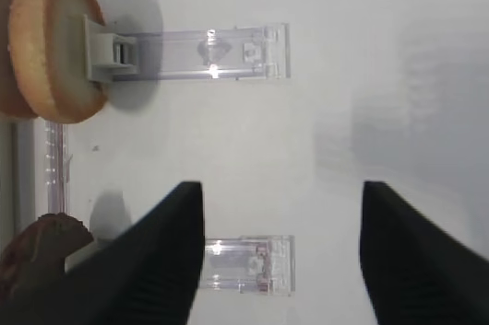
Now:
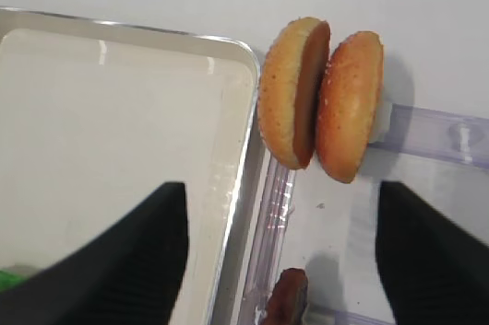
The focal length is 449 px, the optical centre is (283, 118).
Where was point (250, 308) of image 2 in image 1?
hidden
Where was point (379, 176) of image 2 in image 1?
[144, 107]
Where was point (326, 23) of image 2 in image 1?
out of view
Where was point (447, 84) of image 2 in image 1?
[188, 1]
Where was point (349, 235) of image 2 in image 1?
[127, 169]
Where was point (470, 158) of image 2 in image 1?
[220, 71]
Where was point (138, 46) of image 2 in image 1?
out of view
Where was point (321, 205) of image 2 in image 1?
[96, 148]
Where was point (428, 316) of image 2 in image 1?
on the gripper
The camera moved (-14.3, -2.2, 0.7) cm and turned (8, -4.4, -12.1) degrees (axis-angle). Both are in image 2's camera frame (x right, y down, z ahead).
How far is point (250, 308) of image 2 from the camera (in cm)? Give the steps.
Match in image 1: hidden, so can't triangulate
Depth by eye: about 32.2 cm
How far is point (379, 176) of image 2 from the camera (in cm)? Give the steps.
Match in image 1: (144, 107)
Lens distortion: small
With the camera's turn undone = (144, 107) rotated by (-8, 4.4, 12.1) degrees = (179, 144)
Disparity in x = 179 - 379 = -200 px
Pixels from centre = 179 - 283 = -104 px
Depth = (focal length * move right - pixels from centre * move ahead) / disparity = (449 * (-14.3) - (-104) * 0.7) / (-200) = (-6420.7 - (-72.8)) / (-200) = -6347.9 / (-200) = 31.7 cm
